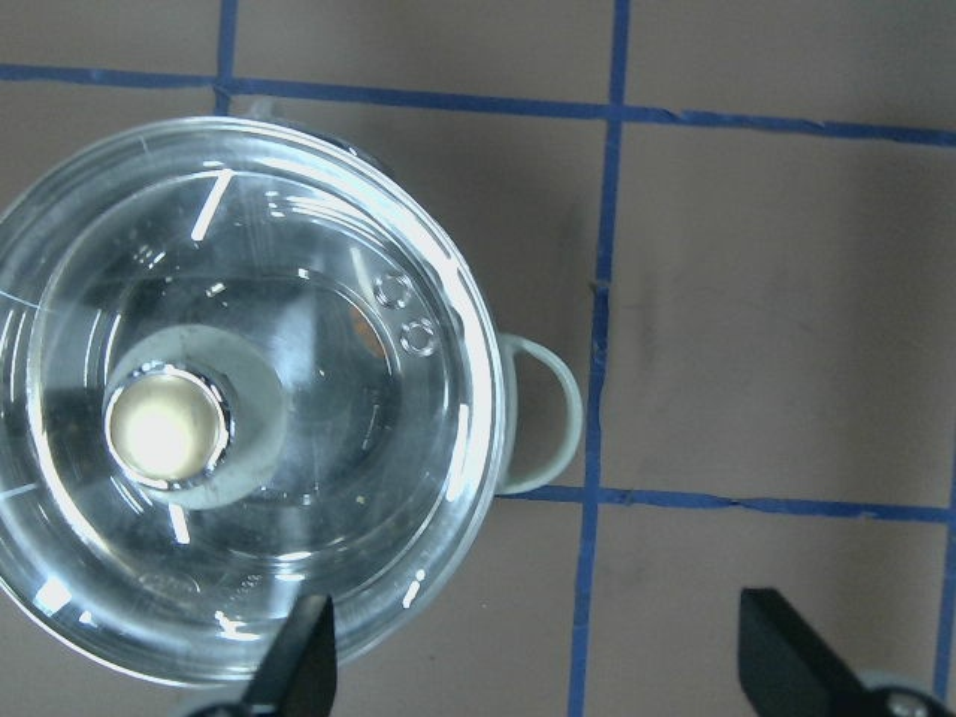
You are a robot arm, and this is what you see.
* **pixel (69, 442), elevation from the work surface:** 10.2 centimeters
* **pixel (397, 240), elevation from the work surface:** 11.1 centimeters
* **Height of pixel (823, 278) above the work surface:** 0.0 centimeters
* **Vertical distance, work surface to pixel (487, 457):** 11.3 centimeters
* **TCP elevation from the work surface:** 25.3 centimeters
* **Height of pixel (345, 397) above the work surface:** 6.9 centimeters
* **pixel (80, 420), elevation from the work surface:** 9.8 centimeters
